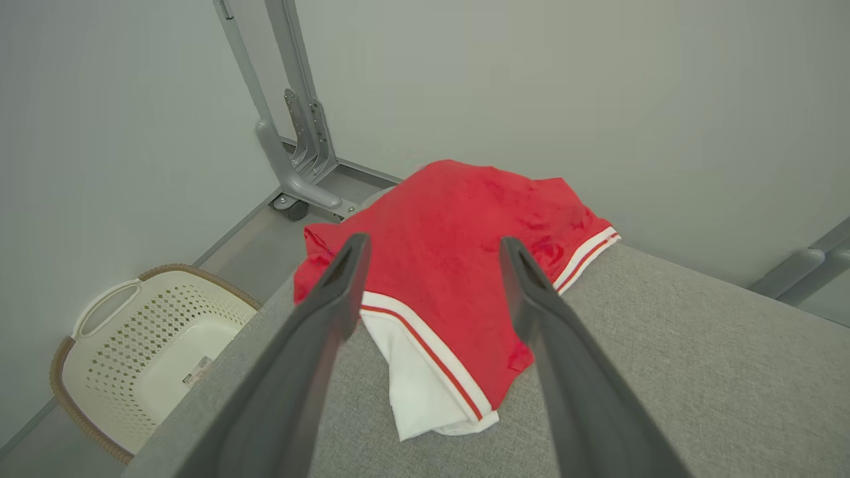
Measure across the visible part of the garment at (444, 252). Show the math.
Real size: about 15.1 cm
Edge pixels: (396, 187), (529, 364)
Size in the image = sqrt((529 - 396)^2 + (364 - 187)^2) = 221 px
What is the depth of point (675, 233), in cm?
57.0
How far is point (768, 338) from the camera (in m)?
0.219
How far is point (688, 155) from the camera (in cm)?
46.9
